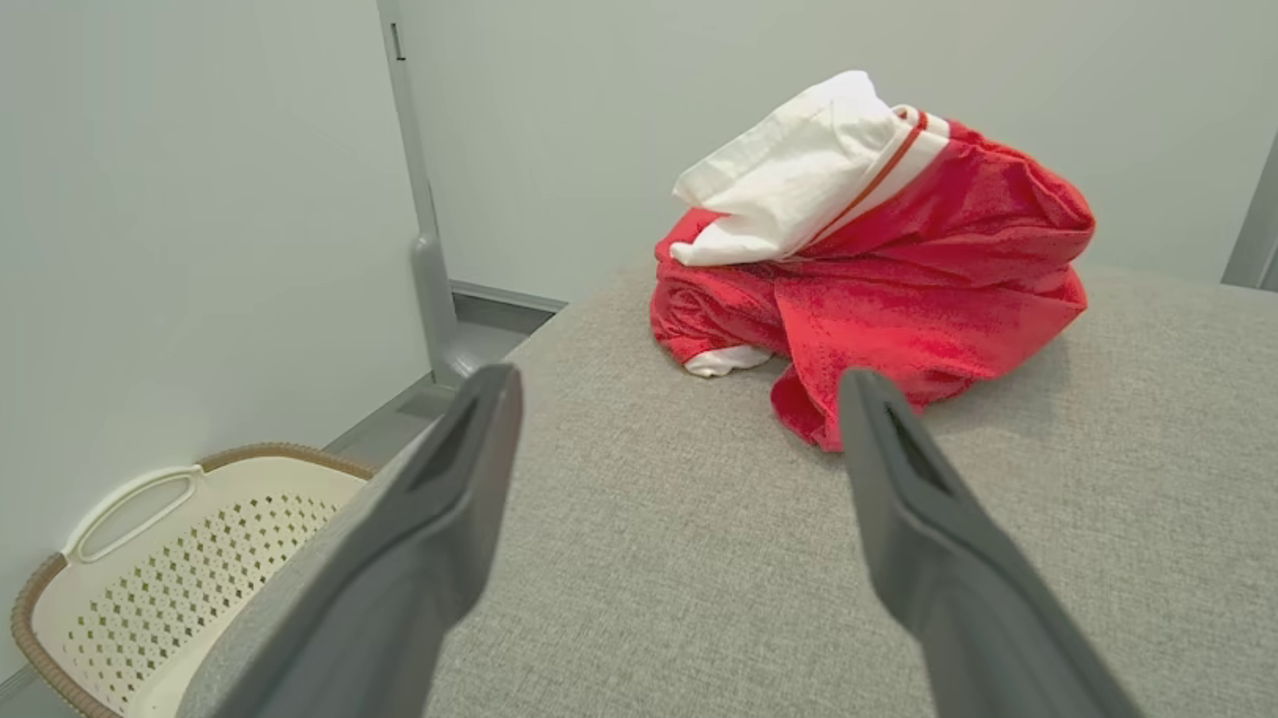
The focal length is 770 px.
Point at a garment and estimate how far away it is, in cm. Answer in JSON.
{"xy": [893, 268], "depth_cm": 34.0}
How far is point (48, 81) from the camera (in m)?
0.49
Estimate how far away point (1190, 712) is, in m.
0.23
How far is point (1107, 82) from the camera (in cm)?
70.4
